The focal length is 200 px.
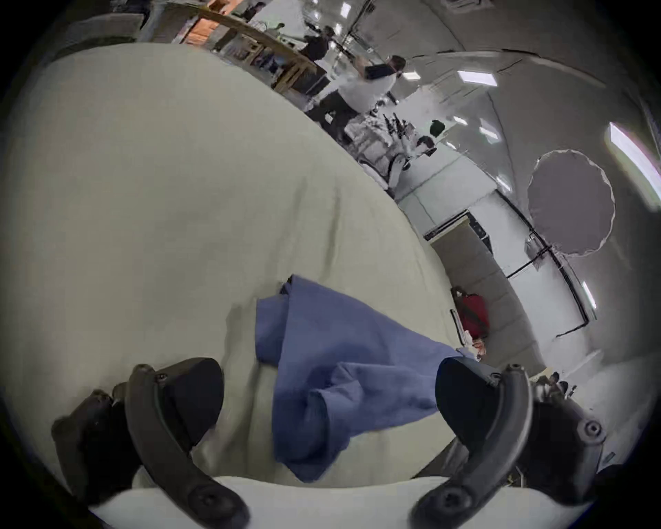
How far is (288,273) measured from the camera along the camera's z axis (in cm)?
16.2

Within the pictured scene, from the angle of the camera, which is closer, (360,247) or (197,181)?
(197,181)

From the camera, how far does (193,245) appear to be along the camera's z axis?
4.22 inches

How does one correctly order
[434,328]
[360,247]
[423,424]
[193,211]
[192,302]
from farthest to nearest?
[434,328], [360,247], [423,424], [193,211], [192,302]

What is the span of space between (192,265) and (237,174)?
0.125 meters

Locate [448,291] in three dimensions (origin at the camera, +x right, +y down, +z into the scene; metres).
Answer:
(0.598, 0.136, 0.879)

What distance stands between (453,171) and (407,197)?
99.4 cm

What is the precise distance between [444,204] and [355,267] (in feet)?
10.206

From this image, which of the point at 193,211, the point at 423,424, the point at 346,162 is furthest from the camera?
the point at 346,162

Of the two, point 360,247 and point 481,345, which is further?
point 481,345

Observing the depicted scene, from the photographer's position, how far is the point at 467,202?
7.665 feet

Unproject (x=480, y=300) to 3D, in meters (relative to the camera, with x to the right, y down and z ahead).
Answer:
(0.801, 0.189, 0.842)

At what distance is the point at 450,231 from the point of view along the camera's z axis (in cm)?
126.5

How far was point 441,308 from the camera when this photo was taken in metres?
0.582

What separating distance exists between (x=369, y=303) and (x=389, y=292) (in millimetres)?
84

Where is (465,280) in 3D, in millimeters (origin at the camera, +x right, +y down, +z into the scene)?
(830, 96, 1017)

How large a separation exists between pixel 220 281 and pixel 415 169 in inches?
164.46

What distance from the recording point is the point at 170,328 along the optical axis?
73 millimetres

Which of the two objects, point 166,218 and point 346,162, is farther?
point 346,162

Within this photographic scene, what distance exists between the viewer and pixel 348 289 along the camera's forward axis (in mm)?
219

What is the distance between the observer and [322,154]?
1.596 feet

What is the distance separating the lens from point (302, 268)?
0.179m

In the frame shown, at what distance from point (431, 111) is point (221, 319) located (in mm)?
6572
